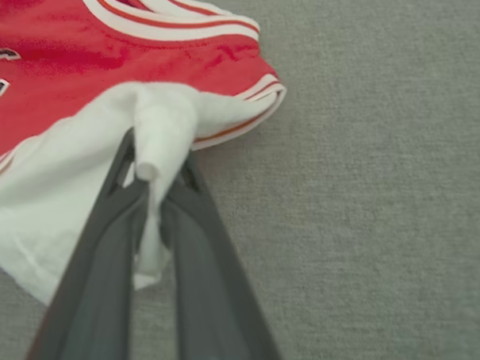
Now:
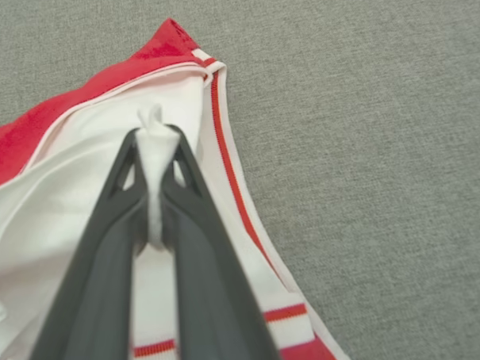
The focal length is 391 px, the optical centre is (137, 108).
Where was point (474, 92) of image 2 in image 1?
out of view
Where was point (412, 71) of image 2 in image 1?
out of view
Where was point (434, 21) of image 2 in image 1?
out of view
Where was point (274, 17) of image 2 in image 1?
out of view
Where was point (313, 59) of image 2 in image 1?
out of view
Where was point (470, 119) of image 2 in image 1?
out of view
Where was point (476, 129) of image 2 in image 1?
out of view
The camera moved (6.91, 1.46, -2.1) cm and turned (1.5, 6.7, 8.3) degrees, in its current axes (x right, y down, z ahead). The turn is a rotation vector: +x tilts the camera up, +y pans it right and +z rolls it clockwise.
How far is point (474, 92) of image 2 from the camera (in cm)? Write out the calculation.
In image 1: out of view, so can't triangulate
Depth by eye ≈ 18.1 cm
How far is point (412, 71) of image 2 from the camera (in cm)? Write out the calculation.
In image 1: out of view, so can't triangulate
Depth by eye ≈ 19.3 cm
